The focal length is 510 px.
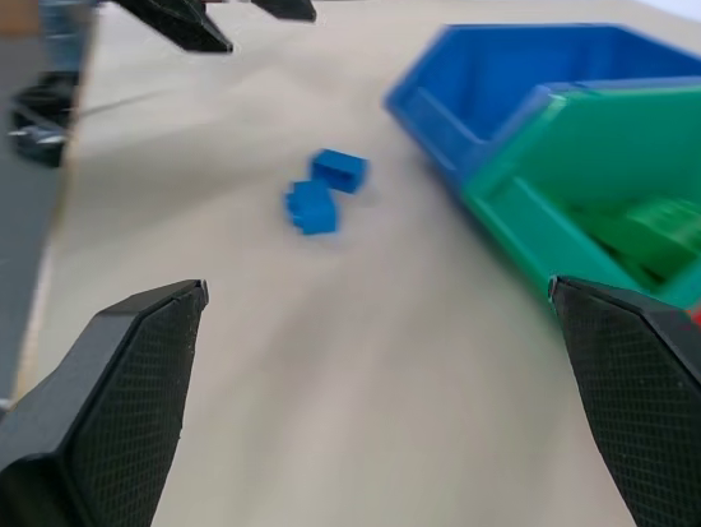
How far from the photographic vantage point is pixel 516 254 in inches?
8.63

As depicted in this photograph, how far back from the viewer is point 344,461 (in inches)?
6.67

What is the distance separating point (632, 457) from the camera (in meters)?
0.07

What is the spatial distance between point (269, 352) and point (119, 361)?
0.14 meters

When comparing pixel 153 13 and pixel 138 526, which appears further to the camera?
pixel 153 13

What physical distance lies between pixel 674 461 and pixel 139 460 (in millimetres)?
72

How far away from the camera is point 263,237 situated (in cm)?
26.6

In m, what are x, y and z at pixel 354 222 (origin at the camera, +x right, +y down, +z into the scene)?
(0.002, -0.023, 0.281)

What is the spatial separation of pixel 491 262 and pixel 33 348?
0.679 feet

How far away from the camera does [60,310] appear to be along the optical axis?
0.702ft

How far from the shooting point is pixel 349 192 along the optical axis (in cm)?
29.9

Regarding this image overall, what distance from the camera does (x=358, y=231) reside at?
275mm

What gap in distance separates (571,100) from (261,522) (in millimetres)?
212

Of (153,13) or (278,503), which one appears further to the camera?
(153,13)

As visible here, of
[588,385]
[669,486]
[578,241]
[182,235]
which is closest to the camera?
[669,486]

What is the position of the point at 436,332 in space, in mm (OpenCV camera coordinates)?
(37, 30, 218)

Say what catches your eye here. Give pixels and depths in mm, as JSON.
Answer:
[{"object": "blocks", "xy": [312, 206], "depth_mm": 265}]

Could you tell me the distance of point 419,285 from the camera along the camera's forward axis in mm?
242
